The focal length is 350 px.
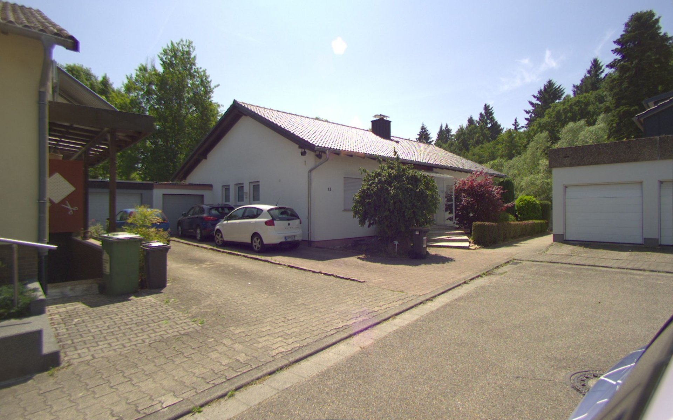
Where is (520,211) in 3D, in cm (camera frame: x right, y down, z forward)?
(1301, 36, 2398)

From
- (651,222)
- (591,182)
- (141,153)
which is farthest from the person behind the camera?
(141,153)

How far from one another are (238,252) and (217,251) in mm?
1023

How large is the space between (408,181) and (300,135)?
4528 millimetres

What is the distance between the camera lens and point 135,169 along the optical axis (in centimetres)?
3002

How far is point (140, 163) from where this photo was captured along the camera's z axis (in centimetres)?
3065

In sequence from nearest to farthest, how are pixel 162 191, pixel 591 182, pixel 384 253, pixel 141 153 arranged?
1. pixel 384 253
2. pixel 591 182
3. pixel 162 191
4. pixel 141 153

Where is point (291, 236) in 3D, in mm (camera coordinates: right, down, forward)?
(-1357, 1009, 11784)

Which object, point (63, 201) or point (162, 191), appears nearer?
point (63, 201)

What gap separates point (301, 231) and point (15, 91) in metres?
8.14

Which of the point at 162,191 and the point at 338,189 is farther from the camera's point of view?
the point at 162,191

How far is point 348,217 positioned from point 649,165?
10.5 m

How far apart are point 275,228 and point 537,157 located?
53.9 meters

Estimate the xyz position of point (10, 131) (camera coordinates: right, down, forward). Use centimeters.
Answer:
(-514, -116, 557)

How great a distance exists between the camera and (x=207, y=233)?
1469 centimetres

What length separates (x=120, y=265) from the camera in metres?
6.16

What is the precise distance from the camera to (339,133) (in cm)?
1680

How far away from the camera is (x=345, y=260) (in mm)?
9994

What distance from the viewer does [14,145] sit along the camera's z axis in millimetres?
5594

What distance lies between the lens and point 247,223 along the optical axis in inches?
474

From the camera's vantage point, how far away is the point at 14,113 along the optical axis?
18.4ft

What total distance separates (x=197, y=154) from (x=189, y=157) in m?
0.80

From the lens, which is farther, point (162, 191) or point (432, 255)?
point (162, 191)
